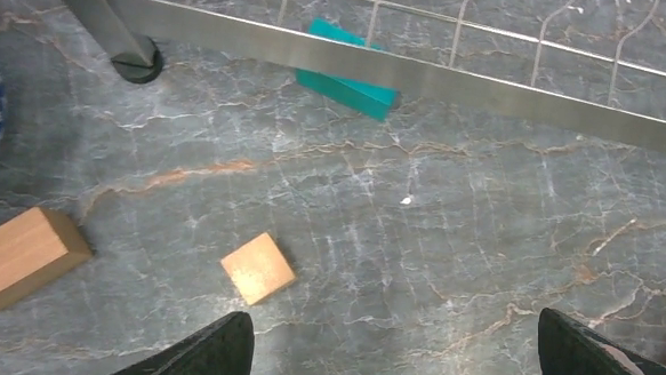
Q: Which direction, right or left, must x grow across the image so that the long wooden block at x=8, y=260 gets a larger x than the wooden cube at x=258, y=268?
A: left
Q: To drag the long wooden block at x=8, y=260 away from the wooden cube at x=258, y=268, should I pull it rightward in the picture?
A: no
